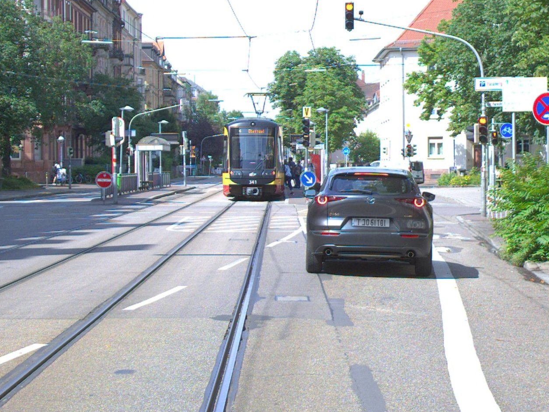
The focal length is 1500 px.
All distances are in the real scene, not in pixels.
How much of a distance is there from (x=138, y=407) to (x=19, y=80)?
70.2 metres

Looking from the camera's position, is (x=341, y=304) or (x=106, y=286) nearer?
(x=341, y=304)

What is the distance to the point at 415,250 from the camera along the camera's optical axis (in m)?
20.5

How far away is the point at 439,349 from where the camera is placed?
42.0 ft

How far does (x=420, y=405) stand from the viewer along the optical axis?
971 cm

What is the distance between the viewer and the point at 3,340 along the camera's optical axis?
13.3m

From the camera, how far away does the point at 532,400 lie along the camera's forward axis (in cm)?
1011

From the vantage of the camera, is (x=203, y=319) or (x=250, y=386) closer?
(x=250, y=386)

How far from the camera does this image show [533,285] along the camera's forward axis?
2048cm

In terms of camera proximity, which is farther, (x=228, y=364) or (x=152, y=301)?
(x=152, y=301)

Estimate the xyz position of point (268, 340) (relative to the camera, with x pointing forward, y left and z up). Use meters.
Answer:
(13.41, 0.05, -1.20)

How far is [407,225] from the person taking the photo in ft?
67.2

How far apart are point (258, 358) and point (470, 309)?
5268mm

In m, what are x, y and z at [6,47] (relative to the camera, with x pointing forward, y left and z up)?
(77.54, 13.83, 8.14)

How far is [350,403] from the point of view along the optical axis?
9.75 metres

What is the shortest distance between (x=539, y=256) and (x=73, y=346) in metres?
13.2

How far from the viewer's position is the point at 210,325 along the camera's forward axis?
567 inches

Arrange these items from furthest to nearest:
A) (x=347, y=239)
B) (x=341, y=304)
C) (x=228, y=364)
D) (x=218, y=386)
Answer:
(x=347, y=239) → (x=341, y=304) → (x=228, y=364) → (x=218, y=386)

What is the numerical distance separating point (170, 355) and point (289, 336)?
6.02ft

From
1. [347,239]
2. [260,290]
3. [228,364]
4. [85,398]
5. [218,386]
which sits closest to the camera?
[85,398]

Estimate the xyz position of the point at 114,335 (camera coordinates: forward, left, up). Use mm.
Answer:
(13580, 1446, -1161)

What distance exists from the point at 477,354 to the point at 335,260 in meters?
8.64

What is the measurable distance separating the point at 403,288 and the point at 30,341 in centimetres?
737
